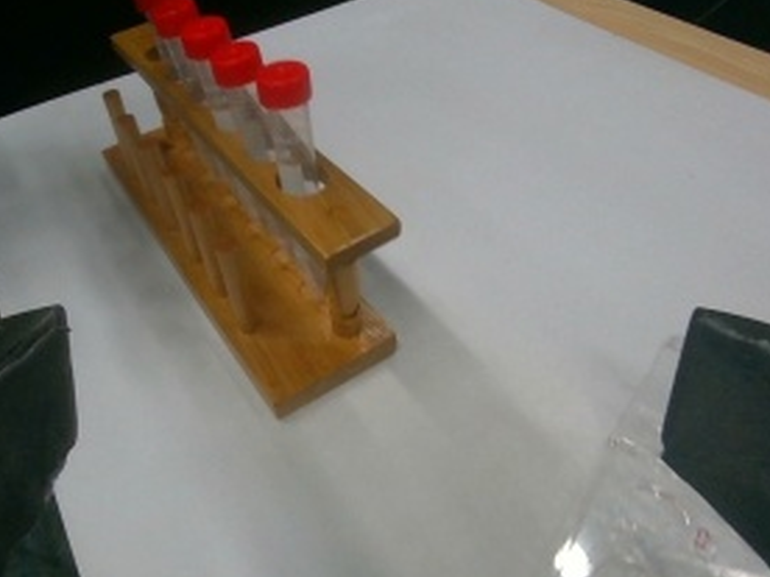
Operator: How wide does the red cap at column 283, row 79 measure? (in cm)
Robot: Approximately 1.9cm.
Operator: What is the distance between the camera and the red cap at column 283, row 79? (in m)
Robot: Approximately 0.222m.
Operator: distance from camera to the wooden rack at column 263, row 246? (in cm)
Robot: Approximately 33.3cm.
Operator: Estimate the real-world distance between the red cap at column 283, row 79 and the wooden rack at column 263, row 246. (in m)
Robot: Approximately 0.124m.
